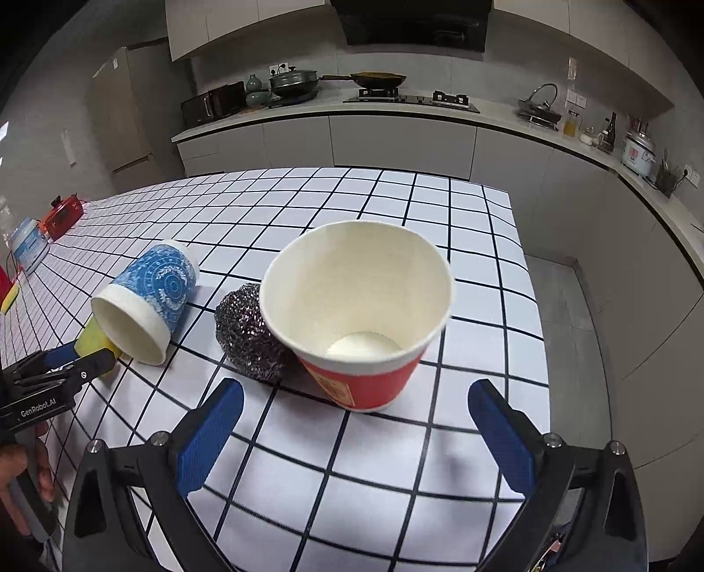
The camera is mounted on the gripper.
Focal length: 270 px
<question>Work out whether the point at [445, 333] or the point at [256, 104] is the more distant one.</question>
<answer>The point at [256, 104].</answer>
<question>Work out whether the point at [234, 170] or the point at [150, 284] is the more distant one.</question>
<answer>The point at [234, 170].</answer>
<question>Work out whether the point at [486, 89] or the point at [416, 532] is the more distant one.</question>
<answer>The point at [486, 89].</answer>
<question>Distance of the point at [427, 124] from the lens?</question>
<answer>~1.071 m.</answer>
